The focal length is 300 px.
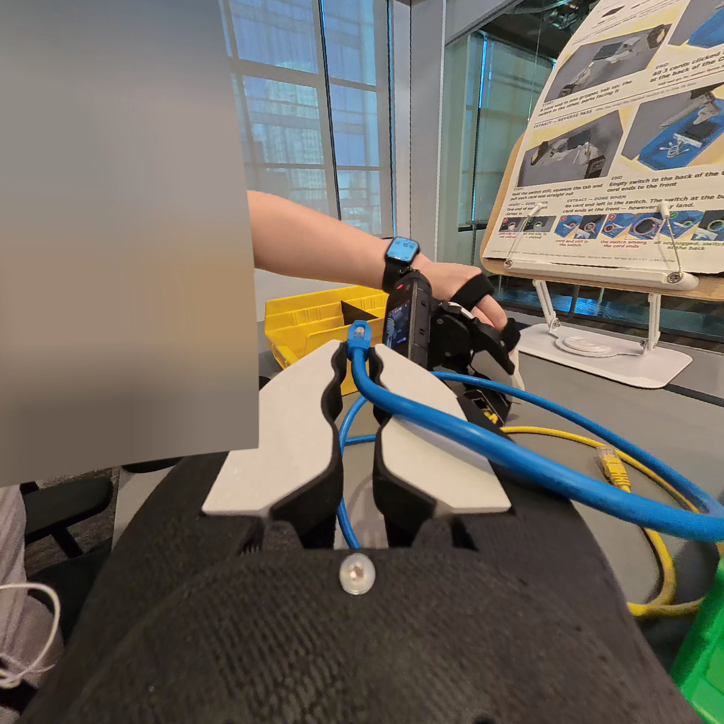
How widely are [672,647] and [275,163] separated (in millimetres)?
3335

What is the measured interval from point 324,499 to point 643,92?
0.573 m

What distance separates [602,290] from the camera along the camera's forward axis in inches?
131.06

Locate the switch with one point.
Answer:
(485, 407)

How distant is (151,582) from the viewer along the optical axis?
5.3cm

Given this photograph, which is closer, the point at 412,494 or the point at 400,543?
the point at 412,494

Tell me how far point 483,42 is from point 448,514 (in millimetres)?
5218

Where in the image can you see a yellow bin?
(309,325)

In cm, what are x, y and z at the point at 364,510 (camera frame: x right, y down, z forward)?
(0.2, 12.2, 25.0)

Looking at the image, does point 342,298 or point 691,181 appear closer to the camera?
point 691,181

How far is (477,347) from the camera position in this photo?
11.52 inches

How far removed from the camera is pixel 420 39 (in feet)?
9.361

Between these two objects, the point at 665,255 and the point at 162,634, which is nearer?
the point at 162,634

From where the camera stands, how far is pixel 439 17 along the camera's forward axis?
8.691ft

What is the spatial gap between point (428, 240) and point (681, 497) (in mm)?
3582

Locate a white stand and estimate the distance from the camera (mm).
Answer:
[611, 352], 467 mm

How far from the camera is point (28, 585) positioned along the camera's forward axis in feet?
0.780

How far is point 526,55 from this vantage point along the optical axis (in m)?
3.892

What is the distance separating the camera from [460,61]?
2.931 m

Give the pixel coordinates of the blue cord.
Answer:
[509,454]

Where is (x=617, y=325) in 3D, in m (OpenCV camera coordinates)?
(2.176, -0.314, 2.591)
